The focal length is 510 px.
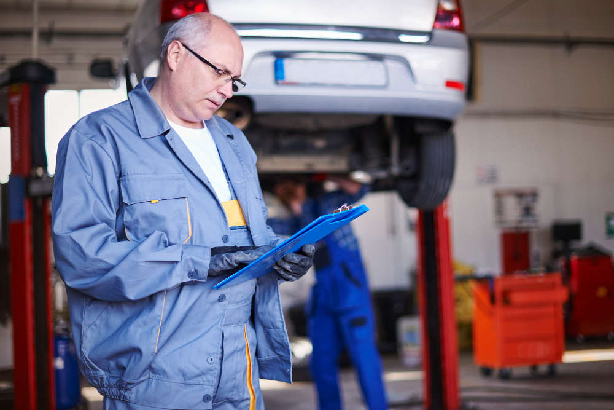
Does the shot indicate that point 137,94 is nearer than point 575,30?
Yes

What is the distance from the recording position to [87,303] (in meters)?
1.13

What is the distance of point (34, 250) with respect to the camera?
2.85 m

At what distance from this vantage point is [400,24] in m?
2.07

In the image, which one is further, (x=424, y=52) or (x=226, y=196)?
(x=424, y=52)

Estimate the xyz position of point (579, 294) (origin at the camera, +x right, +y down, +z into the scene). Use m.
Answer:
(2.84, 0.93, 5.34)

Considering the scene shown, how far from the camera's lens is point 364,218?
7.96 metres

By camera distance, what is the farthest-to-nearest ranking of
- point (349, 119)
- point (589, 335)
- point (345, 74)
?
point (589, 335) → point (349, 119) → point (345, 74)

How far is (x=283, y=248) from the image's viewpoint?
106cm

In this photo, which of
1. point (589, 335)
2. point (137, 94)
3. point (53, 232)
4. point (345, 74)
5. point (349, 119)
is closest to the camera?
point (53, 232)

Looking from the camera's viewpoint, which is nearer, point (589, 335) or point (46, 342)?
point (46, 342)

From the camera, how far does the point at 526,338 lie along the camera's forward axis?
175 inches

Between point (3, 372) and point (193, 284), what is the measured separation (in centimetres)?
215

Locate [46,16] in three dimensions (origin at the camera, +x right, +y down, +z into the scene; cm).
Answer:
(-338, -244, 667)

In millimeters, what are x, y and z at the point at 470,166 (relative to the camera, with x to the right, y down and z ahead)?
(2651, -627, 8312)

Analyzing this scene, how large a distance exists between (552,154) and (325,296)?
6.09 metres

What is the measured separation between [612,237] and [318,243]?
178 cm

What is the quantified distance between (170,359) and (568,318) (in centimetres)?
502

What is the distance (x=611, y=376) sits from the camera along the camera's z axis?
366 centimetres

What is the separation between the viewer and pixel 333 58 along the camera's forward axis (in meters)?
1.99

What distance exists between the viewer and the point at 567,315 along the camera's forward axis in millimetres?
5246

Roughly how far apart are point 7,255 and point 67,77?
471 centimetres

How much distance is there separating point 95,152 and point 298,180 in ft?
7.94
